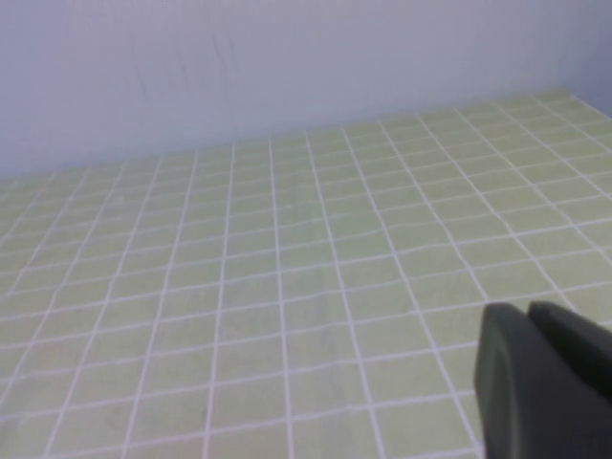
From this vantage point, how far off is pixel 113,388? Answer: about 400 millimetres
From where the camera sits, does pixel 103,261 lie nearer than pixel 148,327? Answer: no
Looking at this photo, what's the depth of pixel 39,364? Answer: about 436 millimetres
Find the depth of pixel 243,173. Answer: about 701 millimetres
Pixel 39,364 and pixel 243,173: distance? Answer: about 341 millimetres
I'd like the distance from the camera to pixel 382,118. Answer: about 774 millimetres
